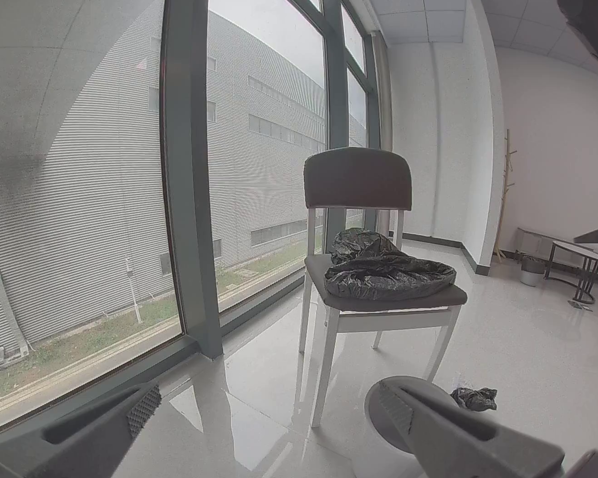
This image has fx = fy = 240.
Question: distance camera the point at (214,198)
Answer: 96 cm

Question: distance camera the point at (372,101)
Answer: 299 cm

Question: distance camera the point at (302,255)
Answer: 177 cm

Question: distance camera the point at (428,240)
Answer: 324 cm

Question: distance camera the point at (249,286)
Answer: 124 cm

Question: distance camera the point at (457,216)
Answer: 301 cm

